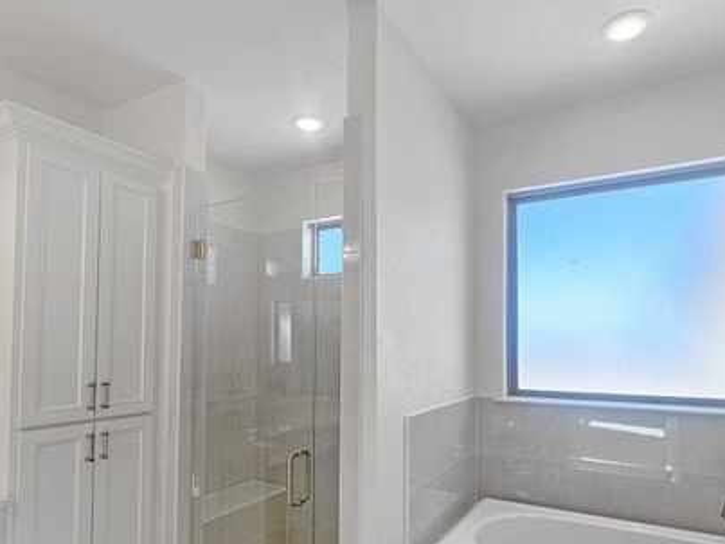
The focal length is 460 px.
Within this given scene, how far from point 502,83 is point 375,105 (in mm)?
884

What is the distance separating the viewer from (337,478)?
176 cm

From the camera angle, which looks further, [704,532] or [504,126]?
[504,126]

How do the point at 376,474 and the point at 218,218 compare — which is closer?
the point at 376,474

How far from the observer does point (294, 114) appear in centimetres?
266

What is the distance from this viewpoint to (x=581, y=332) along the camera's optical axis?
2406mm

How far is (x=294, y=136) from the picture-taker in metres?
2.92

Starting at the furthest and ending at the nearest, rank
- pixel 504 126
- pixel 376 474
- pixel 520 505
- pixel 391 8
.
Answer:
pixel 504 126 > pixel 520 505 > pixel 391 8 > pixel 376 474

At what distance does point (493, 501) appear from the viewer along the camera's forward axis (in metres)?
2.30

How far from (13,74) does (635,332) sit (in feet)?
10.4

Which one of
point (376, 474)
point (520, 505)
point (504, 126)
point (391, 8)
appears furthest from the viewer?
point (504, 126)

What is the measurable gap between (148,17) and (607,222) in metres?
2.26

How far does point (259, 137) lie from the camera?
2952mm

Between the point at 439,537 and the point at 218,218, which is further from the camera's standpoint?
the point at 218,218

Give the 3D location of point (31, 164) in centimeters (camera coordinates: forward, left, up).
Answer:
(186, 122, 38)

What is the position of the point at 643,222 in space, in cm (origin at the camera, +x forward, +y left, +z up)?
(234, -144, 24)

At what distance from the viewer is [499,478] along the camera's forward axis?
237cm

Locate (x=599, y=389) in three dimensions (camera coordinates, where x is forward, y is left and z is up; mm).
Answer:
(2308, -1257, -629)

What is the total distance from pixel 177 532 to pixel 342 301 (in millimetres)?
1377

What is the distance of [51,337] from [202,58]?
1323 millimetres

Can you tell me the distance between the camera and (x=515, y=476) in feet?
7.66

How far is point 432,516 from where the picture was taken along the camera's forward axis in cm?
193

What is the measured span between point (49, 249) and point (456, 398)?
187 centimetres
